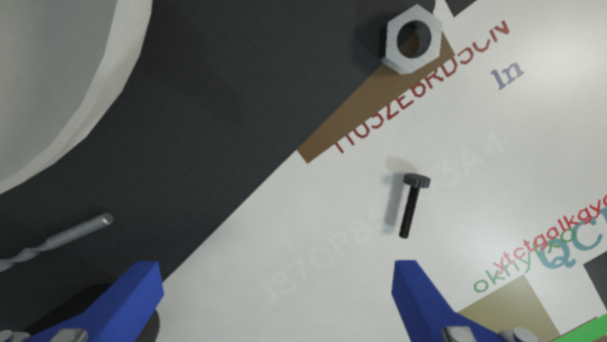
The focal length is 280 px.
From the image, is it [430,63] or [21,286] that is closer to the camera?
[430,63]

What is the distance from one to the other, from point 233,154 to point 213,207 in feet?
0.117

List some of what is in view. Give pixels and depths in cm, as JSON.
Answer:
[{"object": "nut", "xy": [426, 38], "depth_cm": 13.8}, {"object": "bolt", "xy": [415, 185], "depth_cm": 15.4}]

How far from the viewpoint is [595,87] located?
0.509 feet

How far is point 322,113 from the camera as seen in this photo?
155 mm

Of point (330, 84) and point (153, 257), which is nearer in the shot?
point (330, 84)

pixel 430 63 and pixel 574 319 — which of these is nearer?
pixel 430 63

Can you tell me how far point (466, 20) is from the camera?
144 mm

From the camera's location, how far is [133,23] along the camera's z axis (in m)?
0.083

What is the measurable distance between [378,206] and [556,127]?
0.110m

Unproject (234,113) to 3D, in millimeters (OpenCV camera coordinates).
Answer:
(-38, -31, 154)

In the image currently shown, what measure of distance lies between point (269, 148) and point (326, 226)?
0.060 metres

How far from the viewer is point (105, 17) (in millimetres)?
133

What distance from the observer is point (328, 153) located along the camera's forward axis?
6.37 inches

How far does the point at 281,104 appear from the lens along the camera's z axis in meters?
0.153

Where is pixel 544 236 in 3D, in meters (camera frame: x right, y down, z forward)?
(0.155, 0.042, 0.181)

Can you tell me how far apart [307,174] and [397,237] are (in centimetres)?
7.1

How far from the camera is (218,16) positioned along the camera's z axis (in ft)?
0.460
